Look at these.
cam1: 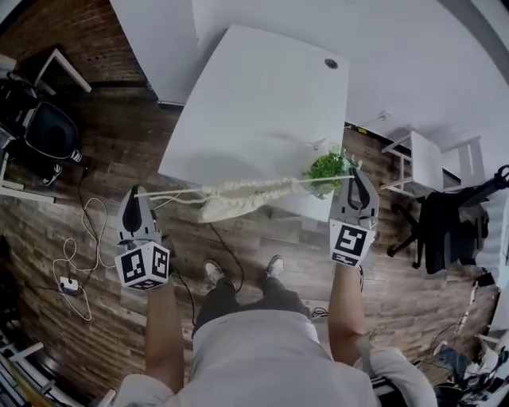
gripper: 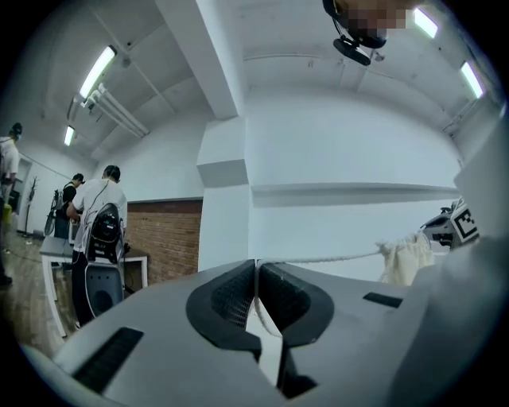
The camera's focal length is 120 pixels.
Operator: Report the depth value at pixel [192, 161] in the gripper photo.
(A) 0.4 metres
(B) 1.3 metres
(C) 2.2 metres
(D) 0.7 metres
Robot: B
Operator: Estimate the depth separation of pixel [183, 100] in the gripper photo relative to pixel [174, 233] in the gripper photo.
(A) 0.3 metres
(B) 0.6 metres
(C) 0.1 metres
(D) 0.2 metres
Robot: A
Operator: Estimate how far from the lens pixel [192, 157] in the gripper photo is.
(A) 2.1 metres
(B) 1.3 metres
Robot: B
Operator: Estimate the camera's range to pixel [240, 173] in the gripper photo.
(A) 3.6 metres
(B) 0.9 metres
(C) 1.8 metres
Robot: B
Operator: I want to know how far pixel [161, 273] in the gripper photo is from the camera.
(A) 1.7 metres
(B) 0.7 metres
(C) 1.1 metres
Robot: C
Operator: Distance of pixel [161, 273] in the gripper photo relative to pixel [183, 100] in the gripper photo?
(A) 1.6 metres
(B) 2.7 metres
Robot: B
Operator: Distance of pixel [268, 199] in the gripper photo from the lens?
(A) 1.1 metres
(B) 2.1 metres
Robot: A
